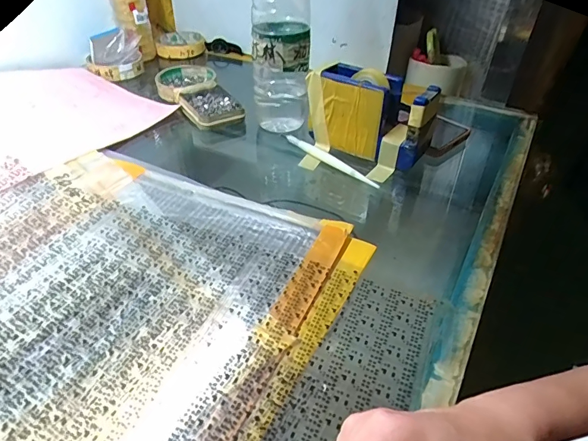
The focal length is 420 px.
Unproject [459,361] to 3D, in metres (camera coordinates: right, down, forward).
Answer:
(0.109, 0.093, 0.279)

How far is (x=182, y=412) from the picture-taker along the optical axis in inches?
9.48

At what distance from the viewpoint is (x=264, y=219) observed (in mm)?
374

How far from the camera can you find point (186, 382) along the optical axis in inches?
10.01

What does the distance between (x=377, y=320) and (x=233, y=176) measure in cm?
61.1

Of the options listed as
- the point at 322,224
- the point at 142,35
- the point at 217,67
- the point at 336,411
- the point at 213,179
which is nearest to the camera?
the point at 336,411

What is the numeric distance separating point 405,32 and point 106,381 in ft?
1.939

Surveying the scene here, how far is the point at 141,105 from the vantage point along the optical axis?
0.573m

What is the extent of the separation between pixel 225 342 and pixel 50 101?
442 millimetres

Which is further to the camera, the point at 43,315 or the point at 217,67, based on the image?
the point at 217,67

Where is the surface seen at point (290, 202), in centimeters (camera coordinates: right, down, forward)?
(-0.5, -2.7, 64.2)

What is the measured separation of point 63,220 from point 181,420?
0.222 meters

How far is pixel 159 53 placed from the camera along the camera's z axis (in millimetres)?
740

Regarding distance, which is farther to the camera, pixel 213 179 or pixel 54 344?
pixel 213 179

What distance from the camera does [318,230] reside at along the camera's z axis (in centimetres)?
36.4

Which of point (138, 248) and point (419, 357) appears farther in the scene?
point (138, 248)

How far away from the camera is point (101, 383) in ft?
0.831

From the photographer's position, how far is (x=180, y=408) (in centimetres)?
24.2

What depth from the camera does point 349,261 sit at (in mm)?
338

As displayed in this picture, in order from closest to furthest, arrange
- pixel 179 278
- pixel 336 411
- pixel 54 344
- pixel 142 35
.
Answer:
1. pixel 336 411
2. pixel 54 344
3. pixel 179 278
4. pixel 142 35

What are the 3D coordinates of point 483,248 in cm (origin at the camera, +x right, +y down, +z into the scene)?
(16.3, 2.4, 36.3)

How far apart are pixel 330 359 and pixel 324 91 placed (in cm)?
29.4

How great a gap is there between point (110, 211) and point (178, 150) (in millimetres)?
504
